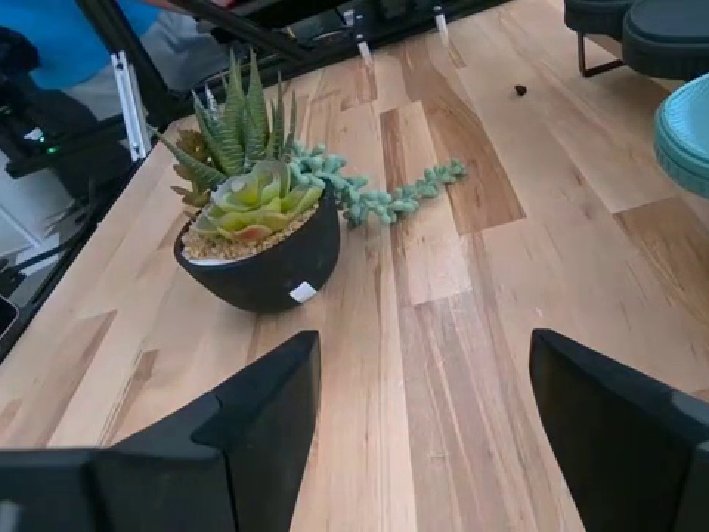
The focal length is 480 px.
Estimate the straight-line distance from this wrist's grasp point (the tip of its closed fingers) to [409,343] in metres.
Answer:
0.152

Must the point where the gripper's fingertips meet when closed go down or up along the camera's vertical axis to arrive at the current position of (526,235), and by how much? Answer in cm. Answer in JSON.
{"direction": "up", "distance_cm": 3.7}

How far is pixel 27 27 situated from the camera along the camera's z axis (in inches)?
27.28

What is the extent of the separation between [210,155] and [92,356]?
0.570ft

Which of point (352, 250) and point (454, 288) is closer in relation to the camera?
point (454, 288)

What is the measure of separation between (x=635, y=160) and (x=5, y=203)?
3.399 metres

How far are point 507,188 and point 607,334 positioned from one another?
0.139 metres

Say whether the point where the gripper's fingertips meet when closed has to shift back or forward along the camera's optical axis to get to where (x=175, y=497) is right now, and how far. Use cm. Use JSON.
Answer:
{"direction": "back", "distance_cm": 6.1}

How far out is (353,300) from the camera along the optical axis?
0.980 ft

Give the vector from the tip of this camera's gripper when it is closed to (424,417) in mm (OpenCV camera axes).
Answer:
(16, 53, 115)

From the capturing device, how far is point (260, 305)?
0.297m

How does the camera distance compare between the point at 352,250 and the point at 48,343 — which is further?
the point at 48,343

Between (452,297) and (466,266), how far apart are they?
25 mm

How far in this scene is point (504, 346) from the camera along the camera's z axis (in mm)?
234

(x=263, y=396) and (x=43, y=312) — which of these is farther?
(x=43, y=312)

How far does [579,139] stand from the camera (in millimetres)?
337

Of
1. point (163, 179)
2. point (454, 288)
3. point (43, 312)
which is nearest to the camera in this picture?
point (454, 288)

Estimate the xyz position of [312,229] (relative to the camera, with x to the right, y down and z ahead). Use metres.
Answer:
(-0.023, -0.021, 0.275)

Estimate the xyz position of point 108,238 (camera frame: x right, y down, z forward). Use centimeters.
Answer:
(-24.6, -2.7, 49.4)

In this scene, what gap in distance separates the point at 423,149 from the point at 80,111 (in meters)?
0.636

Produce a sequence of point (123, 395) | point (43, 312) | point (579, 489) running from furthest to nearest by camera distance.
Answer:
point (43, 312) → point (123, 395) → point (579, 489)

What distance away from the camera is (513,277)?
26.5cm

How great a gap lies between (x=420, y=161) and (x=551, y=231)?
14.5cm

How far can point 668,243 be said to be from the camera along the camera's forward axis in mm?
243

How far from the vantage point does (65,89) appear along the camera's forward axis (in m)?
0.752

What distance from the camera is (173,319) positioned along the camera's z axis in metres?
0.351

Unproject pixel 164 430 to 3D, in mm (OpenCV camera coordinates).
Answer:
(-24, 21, 63)
